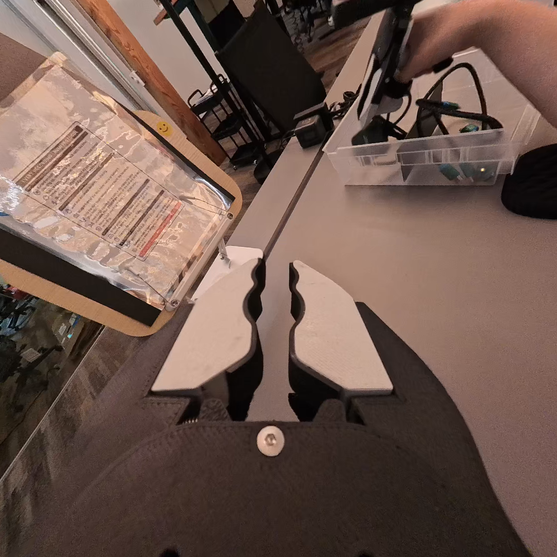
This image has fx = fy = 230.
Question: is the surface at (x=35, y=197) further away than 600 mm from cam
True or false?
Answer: False

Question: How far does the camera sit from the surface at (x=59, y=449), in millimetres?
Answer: 1793 mm

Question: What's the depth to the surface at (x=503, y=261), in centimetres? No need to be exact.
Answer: 31 cm

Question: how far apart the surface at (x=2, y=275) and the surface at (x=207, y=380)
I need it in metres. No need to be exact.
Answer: 0.41 m

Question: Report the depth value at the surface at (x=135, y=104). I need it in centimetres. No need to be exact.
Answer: 378 cm

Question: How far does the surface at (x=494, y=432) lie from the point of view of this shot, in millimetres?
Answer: 236 mm

